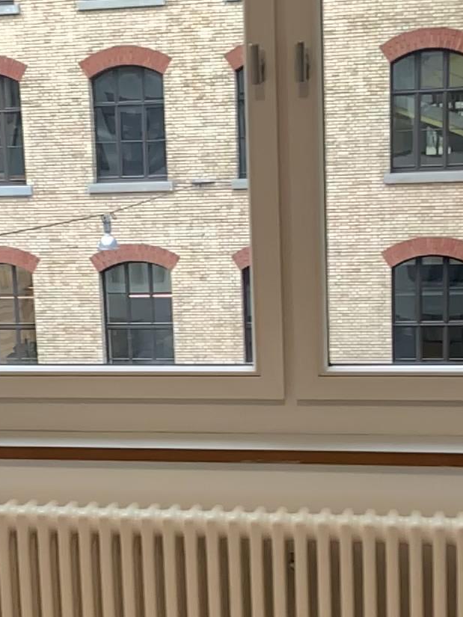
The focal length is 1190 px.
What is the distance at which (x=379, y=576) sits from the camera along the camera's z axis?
241cm

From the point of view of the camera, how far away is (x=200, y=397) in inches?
101

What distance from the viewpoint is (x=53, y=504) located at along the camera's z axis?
100 inches

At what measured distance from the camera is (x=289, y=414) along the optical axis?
2546 mm

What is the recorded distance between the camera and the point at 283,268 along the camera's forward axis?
2.51 meters

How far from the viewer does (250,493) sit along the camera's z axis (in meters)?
2.51

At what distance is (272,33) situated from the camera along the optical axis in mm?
2411
